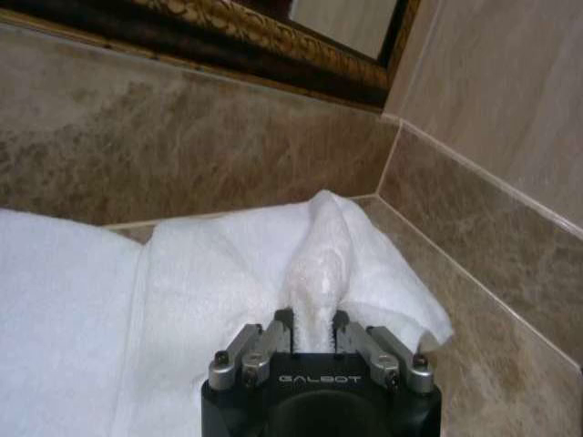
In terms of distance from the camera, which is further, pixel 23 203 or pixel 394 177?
pixel 394 177

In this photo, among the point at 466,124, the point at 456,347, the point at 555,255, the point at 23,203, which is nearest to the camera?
the point at 23,203

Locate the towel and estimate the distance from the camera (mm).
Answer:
(209,274), 213 mm

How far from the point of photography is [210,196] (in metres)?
0.341

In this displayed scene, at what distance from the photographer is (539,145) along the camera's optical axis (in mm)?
413

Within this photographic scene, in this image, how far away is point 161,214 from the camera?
1.019 feet

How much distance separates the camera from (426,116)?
51.8cm

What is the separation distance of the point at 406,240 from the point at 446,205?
84 mm

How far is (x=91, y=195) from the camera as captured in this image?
0.850ft

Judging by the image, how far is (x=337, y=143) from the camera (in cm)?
44.1

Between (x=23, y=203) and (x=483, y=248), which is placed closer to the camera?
(x=23, y=203)

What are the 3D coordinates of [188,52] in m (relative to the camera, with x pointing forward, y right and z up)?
(0.264, -0.095, 0.113)

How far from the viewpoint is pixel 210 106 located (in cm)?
29.7

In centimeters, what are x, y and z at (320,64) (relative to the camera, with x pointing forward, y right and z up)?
(35.2, 3.0, 13.9)

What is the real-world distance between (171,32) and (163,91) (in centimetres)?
3.9

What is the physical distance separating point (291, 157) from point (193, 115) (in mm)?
143

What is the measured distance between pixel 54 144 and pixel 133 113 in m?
0.059

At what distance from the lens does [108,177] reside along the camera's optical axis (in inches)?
10.35
